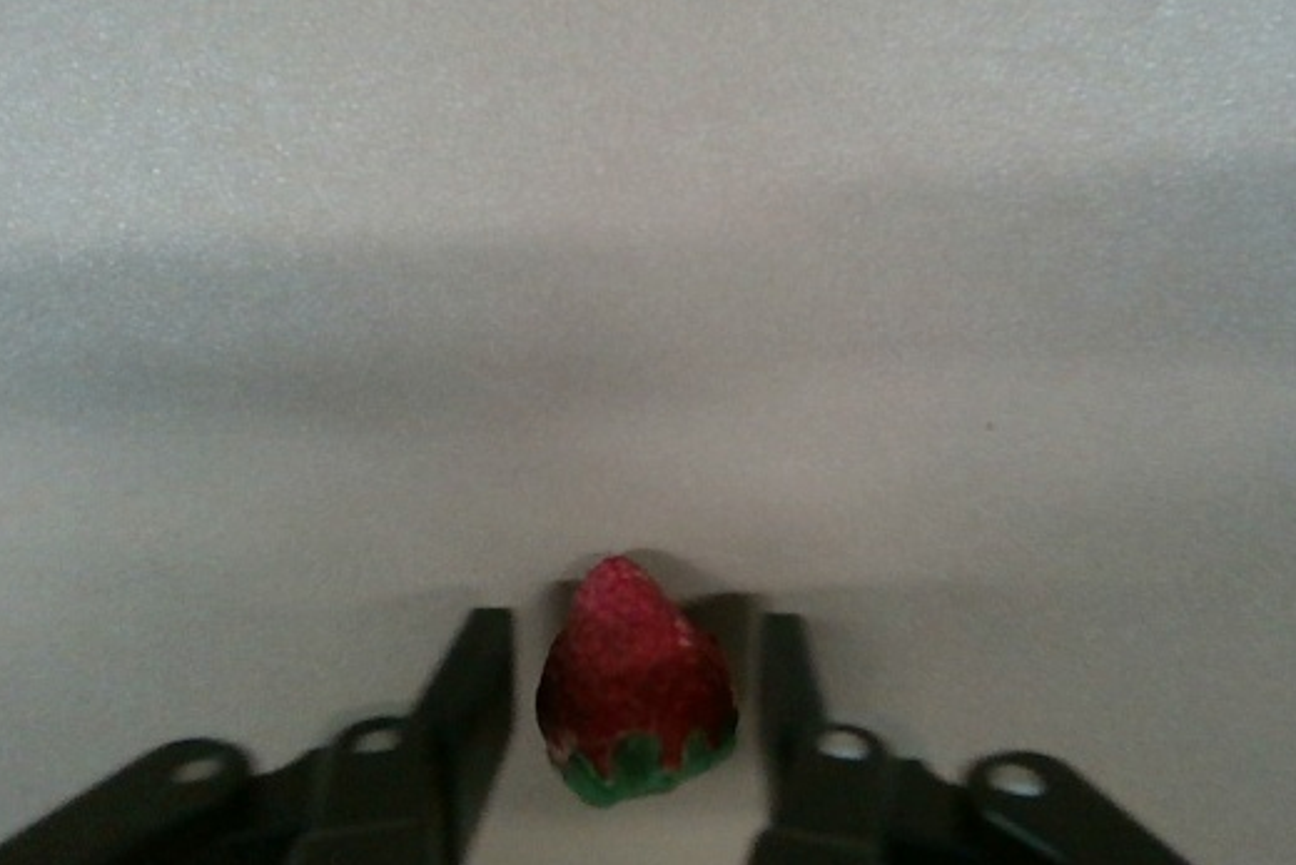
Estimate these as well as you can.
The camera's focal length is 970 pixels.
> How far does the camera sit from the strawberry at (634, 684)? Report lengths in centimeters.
14.2
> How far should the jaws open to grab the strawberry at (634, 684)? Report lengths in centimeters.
3.0
